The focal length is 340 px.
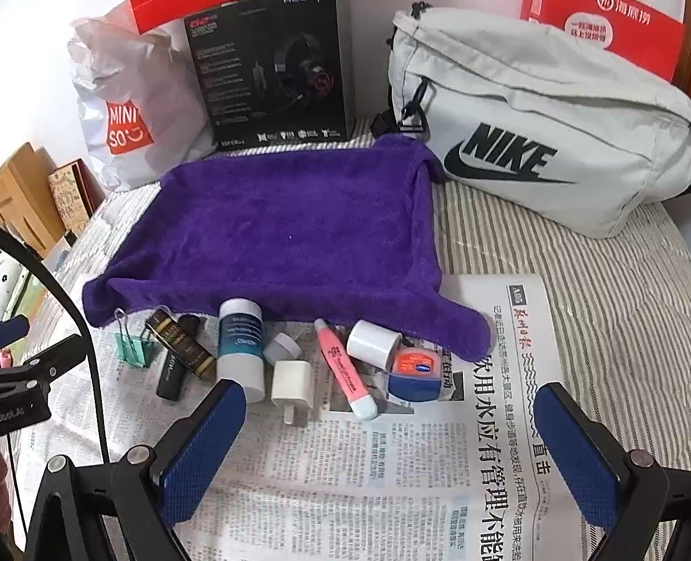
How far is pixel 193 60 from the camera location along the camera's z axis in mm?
360

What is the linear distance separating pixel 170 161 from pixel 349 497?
48.7cm

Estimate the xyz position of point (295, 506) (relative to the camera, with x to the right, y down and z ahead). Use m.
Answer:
(-0.036, 0.141, 0.179)

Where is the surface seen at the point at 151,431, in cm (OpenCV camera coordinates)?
(-16.2, 12.0, 22.4)

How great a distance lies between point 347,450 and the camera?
20.5 cm

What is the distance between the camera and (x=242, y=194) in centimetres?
39.4

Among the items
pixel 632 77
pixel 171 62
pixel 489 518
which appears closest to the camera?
pixel 489 518

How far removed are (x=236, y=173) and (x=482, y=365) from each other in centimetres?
35.5

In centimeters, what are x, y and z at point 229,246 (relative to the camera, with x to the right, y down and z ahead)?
(-12.1, -3.5, 33.7)

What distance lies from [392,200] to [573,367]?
240 mm

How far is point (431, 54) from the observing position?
0.942 ft

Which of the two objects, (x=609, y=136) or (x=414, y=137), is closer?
(x=609, y=136)

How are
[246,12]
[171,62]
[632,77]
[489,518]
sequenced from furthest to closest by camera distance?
[171,62]
[246,12]
[632,77]
[489,518]

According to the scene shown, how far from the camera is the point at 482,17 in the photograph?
25.2cm

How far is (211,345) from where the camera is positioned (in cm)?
27.2

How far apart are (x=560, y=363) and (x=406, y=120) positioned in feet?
0.93

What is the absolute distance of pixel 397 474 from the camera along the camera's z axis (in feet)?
0.61

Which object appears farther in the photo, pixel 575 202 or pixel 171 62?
pixel 171 62

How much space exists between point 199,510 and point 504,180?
395 mm

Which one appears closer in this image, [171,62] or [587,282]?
[587,282]

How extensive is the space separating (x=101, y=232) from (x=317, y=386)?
42.4cm

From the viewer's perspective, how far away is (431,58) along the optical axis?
0.29 meters

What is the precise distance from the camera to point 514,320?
0.24 meters
